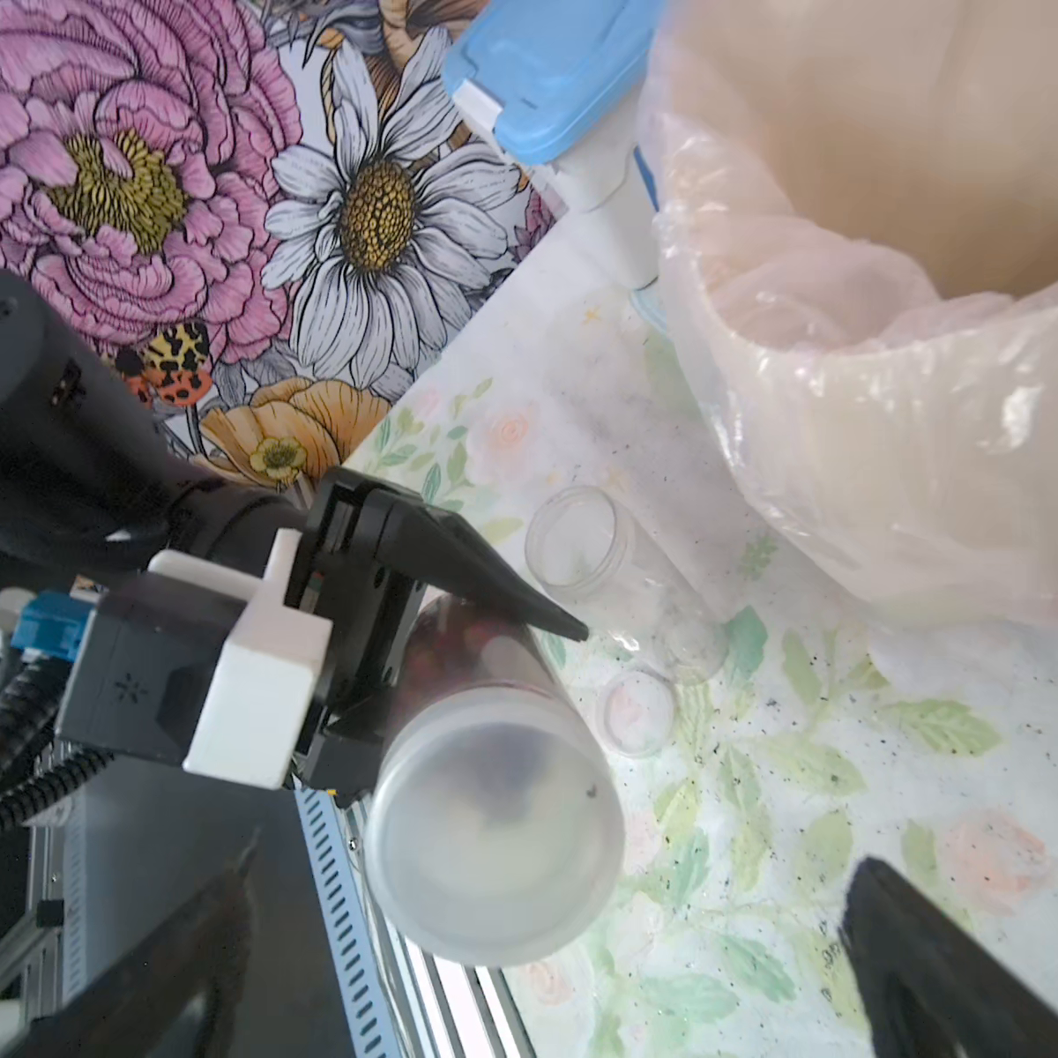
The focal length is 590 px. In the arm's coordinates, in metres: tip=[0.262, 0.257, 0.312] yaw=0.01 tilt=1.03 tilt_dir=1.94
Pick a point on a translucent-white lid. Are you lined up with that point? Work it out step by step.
Translucent-white lid: pixel (494, 824)
Where the gripper would land if it went straight down: (826, 881)
Offset right in the picture ≈ -0.022 m
Offset up in the picture ≈ 0.011 m
Picture right, in the arm's axes = (cos(yaw), sin(yaw)) = (cos(0.01), sin(0.01)) = (1.000, 0.010)
Picture up, in the arm's axes = (-sin(yaw), cos(yaw)) = (-0.010, 1.000)
Move = offset right × picture right + offset up × picture up = -0.022 × (1.000, 0.010) + 0.011 × (-0.010, 1.000) = (-0.022, 0.011) m
New position = tip + move = (0.262, 0.257) + (-0.022, 0.011) = (0.240, 0.268) m
Distance to move = √((-0.022)² + 0.011²) = 0.025 m
Lined up (within 0.02 m)? 0.025 ≥ 0.02, so no
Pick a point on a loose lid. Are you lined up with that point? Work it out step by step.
Loose lid: pixel (635, 711)
Where the gripper would land if it went straight down: (826, 881)
Offset right in the picture ≈ -0.107 m
Offset up in the picture ≈ 0.099 m
Picture right, in the arm's axes = (cos(yaw), sin(yaw)) = (cos(0.01), sin(0.01)) = (1.000, 0.010)
Picture up, in the arm's axes = (-sin(yaw), cos(yaw)) = (-0.010, 1.000)
Move = offset right × picture right + offset up × picture up = -0.107 × (1.000, 0.010) + 0.099 × (-0.010, 1.000) = (-0.108, 0.098) m
New position = tip + move = (0.262, 0.257) + (-0.108, 0.098) = (0.154, 0.355) m
Distance to move = √((-0.108)² + 0.098²) = 0.146 m
Lined up (within 0.02 m)? 0.146 ≥ 0.02, so no
